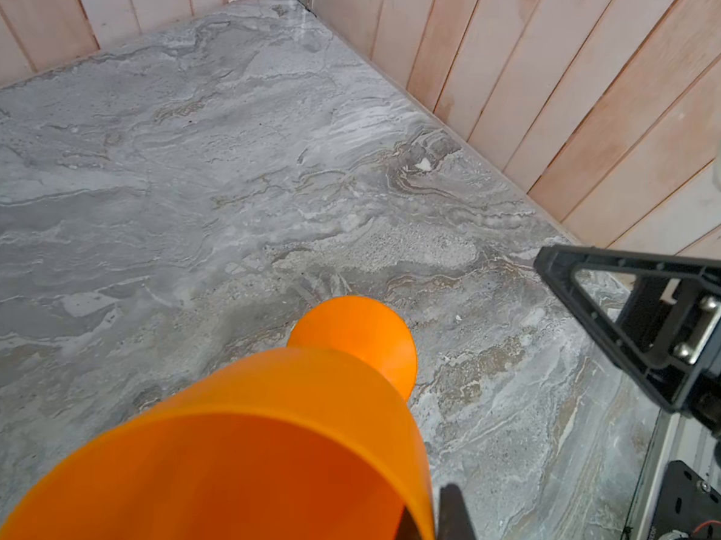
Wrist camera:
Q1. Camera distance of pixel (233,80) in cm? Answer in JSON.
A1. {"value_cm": 50.4}

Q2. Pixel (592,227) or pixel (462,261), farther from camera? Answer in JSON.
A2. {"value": "pixel (592,227)"}

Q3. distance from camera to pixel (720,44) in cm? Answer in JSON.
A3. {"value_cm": 33.5}

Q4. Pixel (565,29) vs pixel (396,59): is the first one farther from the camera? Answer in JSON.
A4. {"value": false}

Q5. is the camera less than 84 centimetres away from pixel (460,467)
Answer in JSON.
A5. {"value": true}

